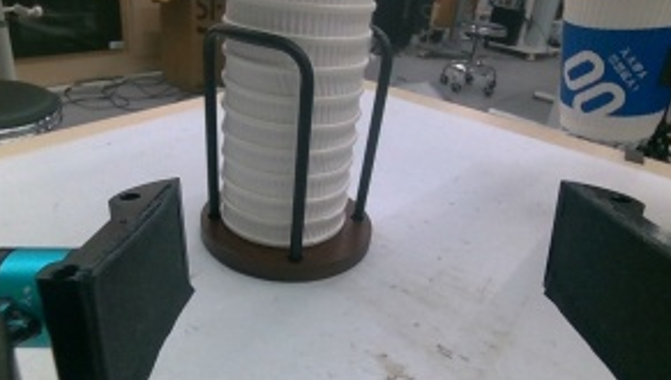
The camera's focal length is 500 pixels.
I need the actual distance from the held cup located at (632, 51) to the spot at (130, 33), not the on-screen one.
2.76 m
Estimate how far from the lens the spot at (107, 72) is.
2.59 m
Taking depth into account, what's the distance between the spot at (393, 134) and the spot at (107, 192)?
0.29 m
Determine whether the spot at (393, 134) is positioned farther from the camera than the held cup located at (632, 51).
Yes
closest to cam between the spot at (104, 109) and the spot at (533, 77)?
The spot at (104, 109)
